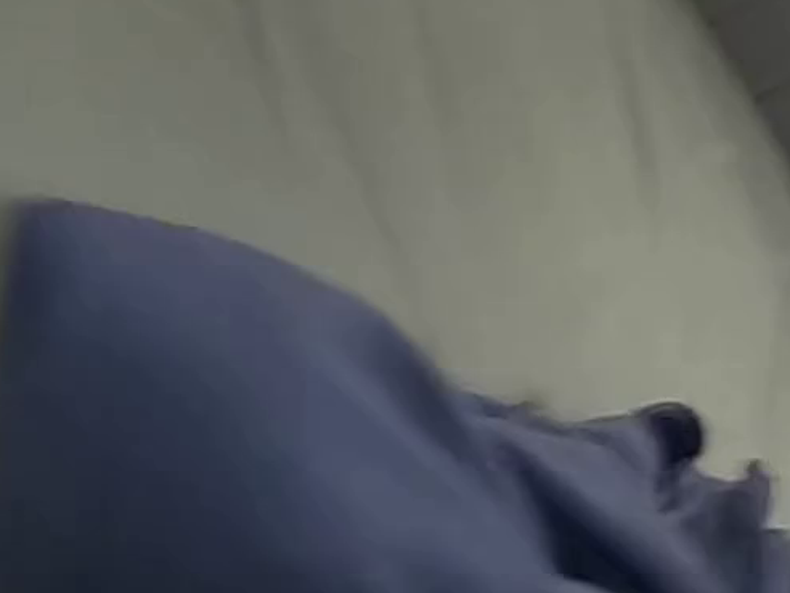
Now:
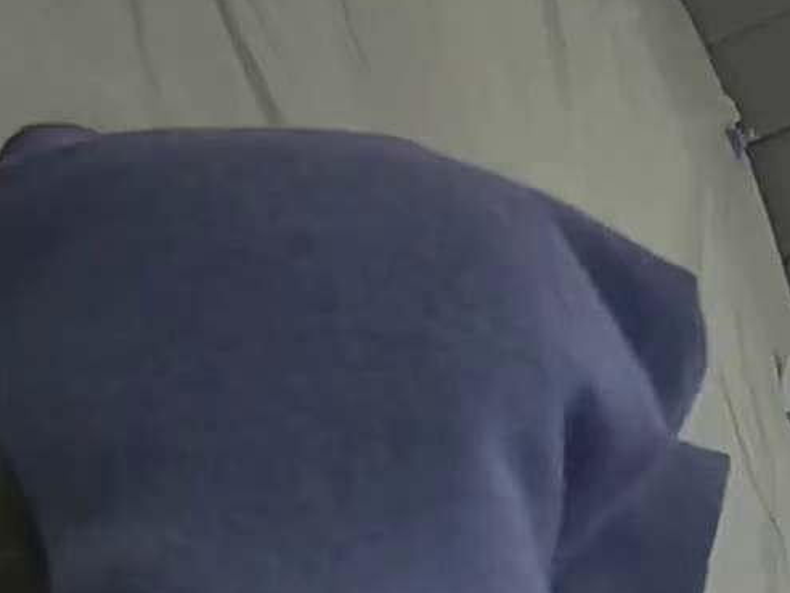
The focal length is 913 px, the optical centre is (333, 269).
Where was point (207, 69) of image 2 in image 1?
[325, 195]
